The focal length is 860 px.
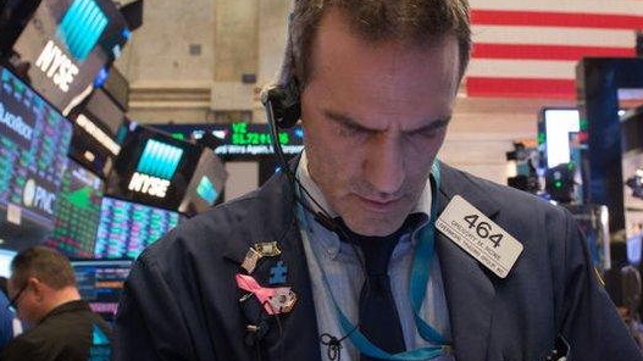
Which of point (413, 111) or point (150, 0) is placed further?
point (150, 0)

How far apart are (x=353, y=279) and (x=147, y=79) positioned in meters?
12.1

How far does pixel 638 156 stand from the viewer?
8.35 metres

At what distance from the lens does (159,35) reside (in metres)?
13.3

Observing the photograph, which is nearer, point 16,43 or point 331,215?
point 331,215

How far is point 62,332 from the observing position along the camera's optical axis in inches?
147

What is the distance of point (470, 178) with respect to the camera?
5.36 ft

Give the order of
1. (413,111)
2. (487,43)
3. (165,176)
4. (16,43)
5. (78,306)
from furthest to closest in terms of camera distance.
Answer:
(487,43)
(165,176)
(16,43)
(78,306)
(413,111)

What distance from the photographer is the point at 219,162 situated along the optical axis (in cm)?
1022

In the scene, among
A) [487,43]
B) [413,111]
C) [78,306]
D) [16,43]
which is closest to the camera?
[413,111]

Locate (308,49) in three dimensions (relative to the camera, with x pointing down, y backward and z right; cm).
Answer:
(-22, -145, -2)

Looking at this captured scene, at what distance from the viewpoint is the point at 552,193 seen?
17.7 feet

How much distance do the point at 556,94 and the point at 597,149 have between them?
5.01 m

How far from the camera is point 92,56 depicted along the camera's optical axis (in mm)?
6500

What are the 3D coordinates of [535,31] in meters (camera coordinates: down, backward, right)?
(-2.18, -12.49, 3.12)

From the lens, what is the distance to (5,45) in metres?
4.94

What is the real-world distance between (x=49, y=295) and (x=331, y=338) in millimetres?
3278

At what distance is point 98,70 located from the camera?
6.79 m

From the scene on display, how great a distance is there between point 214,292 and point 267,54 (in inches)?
475

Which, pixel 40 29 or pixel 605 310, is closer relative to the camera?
pixel 605 310

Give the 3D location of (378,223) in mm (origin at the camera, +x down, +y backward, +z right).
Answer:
(73, -1435, 96)

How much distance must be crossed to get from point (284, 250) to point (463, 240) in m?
0.31

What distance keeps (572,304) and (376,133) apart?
45cm
